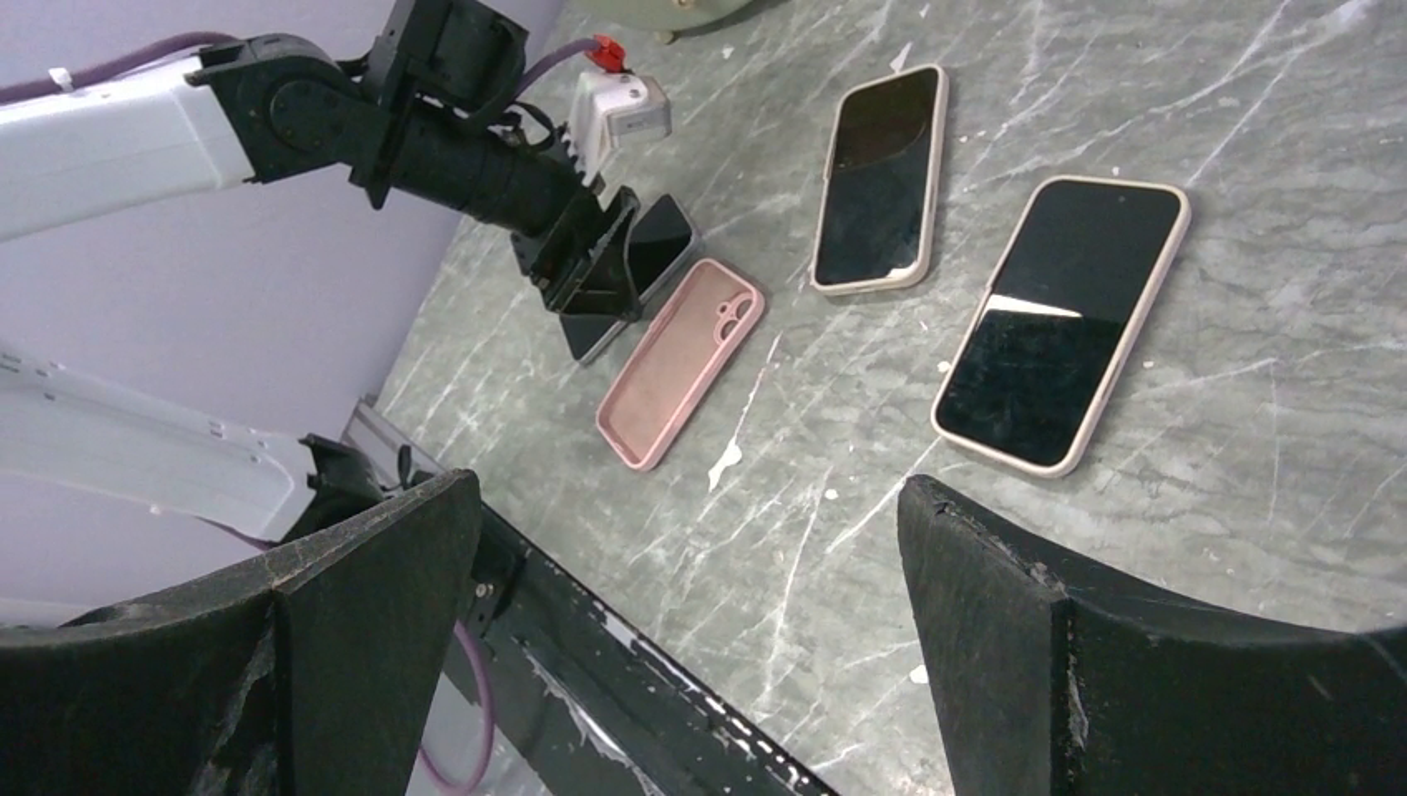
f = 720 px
<question>If the cream phone case at pixel (974, 446) gets towed away from the middle of the image, which side goes last, right or left? Return JSON.</question>
<answer>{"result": "left"}</answer>
<question>If you counted objects on each side of the photo's vertical midline, which side's count, right or left, would leave out the cream phone case at pixel (974, 446)? Return JSON.</question>
<answer>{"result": "left"}</answer>
